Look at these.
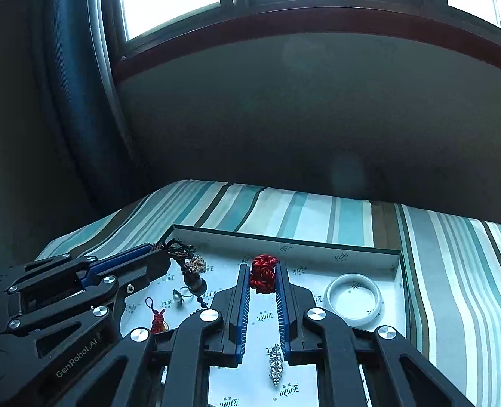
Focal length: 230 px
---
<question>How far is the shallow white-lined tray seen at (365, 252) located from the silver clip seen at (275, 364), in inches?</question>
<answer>About 6.5 in</answer>
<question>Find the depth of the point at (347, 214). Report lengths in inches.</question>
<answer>About 14.6 in</answer>
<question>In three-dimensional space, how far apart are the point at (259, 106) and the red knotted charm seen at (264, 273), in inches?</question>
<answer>About 22.3 in</answer>
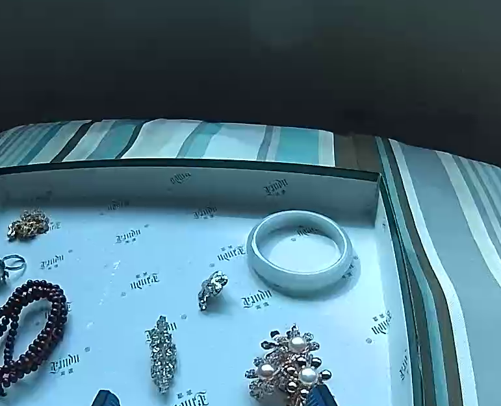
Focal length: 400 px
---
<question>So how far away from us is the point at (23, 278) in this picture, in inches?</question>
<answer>About 9.7 in</answer>
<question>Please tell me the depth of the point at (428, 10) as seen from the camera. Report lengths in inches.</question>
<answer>About 20.9 in</answer>
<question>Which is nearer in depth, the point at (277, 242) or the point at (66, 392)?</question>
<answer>The point at (66, 392)</answer>
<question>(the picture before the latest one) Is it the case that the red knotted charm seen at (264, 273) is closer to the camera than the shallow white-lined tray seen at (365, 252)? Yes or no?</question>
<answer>Yes</answer>
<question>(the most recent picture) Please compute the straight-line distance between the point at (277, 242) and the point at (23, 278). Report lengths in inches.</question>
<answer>About 7.2 in</answer>
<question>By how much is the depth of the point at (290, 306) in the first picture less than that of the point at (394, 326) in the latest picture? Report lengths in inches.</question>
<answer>4.7 in</answer>
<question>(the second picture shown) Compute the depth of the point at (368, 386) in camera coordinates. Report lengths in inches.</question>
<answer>About 7.2 in</answer>
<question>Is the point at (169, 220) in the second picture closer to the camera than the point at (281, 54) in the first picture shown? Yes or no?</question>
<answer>Yes</answer>
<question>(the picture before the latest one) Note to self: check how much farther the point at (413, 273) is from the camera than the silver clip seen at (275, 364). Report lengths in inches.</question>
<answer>About 2.6 in</answer>
